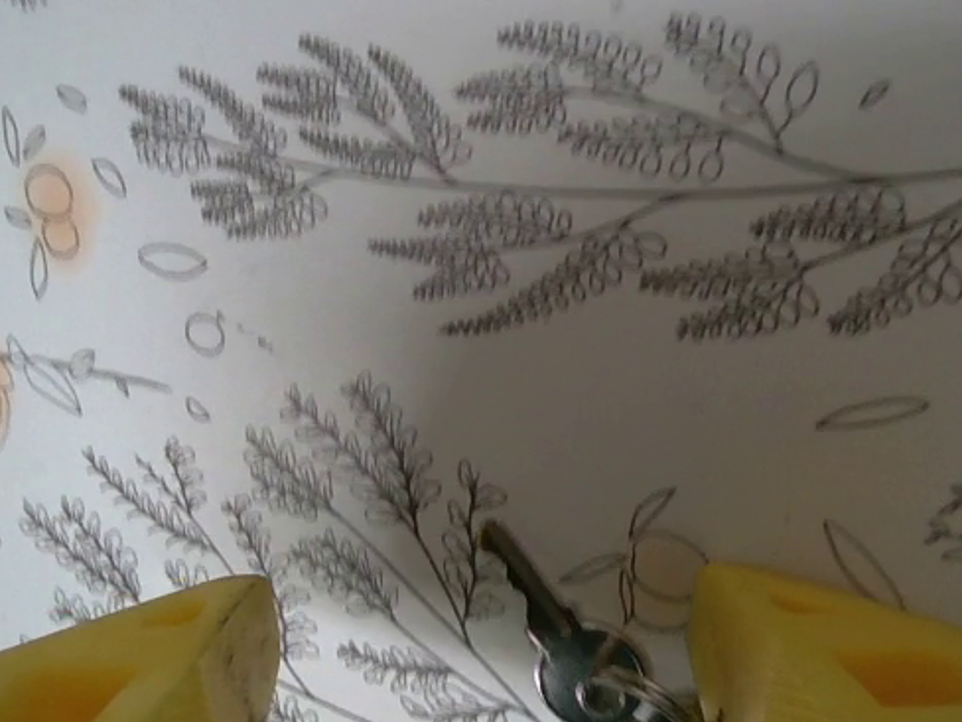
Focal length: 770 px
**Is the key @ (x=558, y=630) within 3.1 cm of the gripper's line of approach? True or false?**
True.

